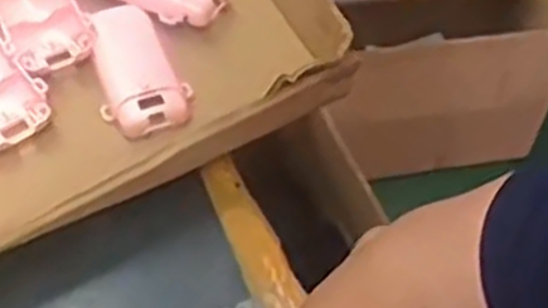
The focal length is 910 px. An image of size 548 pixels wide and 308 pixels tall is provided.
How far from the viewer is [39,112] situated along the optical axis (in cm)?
52.1

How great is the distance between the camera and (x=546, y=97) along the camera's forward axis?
126.4 centimetres

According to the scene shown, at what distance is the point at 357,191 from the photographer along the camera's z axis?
106.7 cm

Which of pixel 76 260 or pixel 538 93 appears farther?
pixel 538 93

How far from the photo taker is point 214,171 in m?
0.52

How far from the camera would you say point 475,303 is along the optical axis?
0.37 metres

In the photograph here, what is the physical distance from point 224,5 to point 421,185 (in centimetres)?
88.9

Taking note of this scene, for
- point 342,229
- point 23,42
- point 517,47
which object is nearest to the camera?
point 23,42

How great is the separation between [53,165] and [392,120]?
35.32 inches

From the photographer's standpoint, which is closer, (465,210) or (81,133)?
(465,210)

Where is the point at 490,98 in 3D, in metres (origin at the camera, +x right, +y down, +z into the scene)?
(0.309, -0.079, 1.291)

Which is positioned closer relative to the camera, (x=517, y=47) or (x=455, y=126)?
(x=517, y=47)

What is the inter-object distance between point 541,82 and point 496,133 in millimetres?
128

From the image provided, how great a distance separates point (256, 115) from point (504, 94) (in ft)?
2.79

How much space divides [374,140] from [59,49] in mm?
889

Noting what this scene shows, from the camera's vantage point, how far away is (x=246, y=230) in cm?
50.0

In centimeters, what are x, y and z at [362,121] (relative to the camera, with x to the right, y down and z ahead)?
(13.3, -4.9, 137.4)

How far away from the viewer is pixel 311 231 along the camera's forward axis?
3.520 ft

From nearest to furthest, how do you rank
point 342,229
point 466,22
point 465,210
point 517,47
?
point 465,210
point 342,229
point 517,47
point 466,22

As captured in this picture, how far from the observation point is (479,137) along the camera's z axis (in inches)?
53.43

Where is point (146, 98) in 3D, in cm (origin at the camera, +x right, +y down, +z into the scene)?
(-7.2, -3.2, 52.4)

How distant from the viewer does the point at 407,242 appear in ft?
1.35
